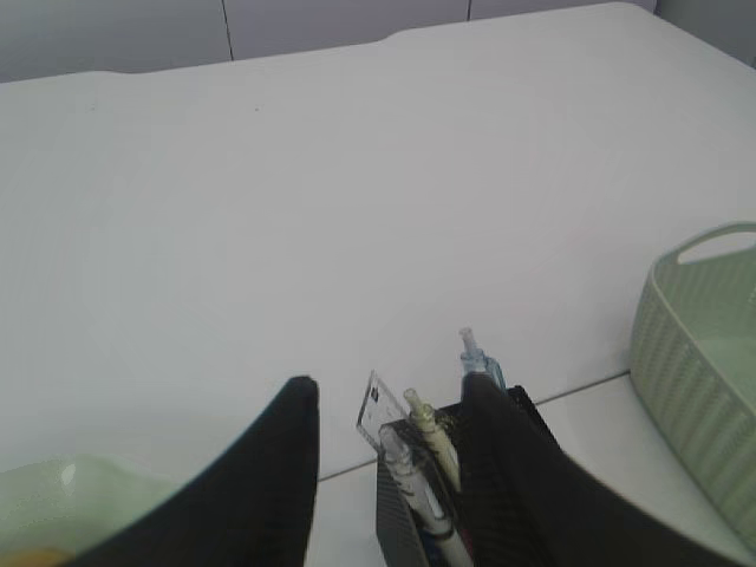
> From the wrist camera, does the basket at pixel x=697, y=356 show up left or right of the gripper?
right
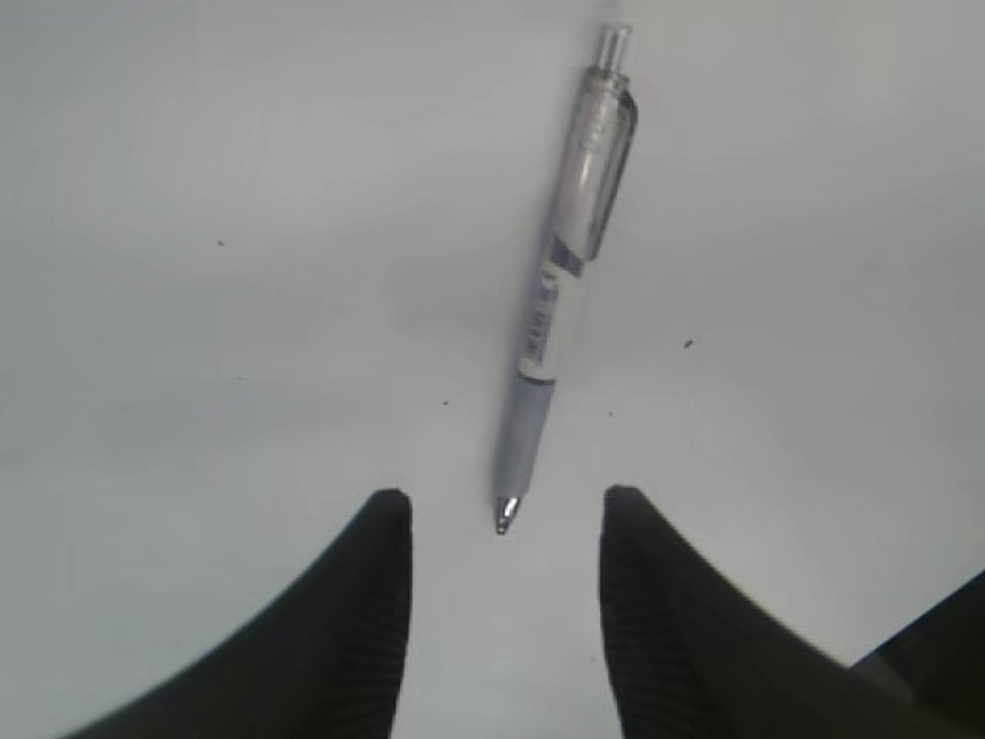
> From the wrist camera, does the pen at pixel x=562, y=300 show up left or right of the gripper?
right
